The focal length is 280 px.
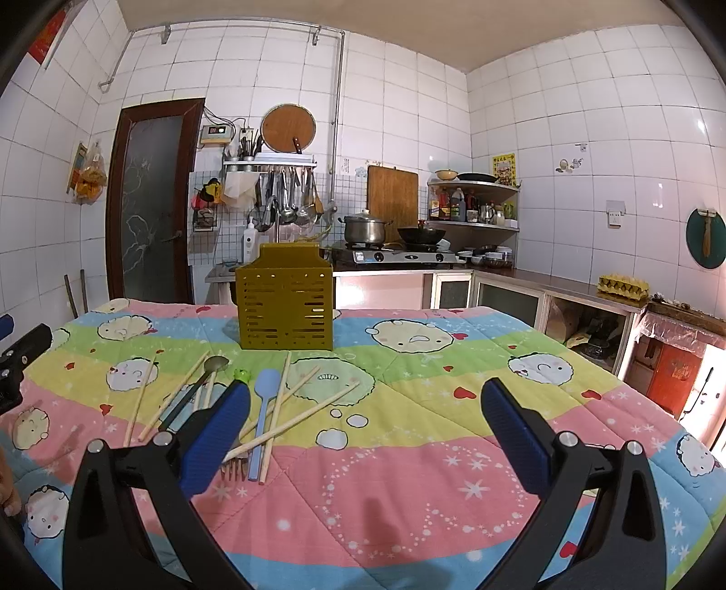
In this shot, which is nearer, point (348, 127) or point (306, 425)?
point (306, 425)

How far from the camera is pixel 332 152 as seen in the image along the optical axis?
173.3 centimetres

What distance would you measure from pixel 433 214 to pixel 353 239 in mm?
886

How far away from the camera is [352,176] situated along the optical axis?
184.1 centimetres

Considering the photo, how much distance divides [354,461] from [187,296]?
5.800 ft

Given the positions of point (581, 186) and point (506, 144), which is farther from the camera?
point (506, 144)

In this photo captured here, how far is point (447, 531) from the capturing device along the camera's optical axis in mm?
129

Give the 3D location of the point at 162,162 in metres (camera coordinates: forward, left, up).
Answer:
(1.289, 1.292, 0.866)

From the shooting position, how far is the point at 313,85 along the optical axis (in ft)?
5.11

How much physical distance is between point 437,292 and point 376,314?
1123 mm

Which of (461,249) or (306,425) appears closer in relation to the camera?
(306,425)

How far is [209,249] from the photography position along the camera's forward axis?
1.55m

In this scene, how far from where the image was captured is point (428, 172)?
2103 mm

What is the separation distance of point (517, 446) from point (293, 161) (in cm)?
185.3

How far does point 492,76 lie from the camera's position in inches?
69.82

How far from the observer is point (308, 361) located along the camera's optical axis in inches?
15.04

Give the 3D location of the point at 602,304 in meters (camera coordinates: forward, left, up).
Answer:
(0.965, -1.125, -0.032)
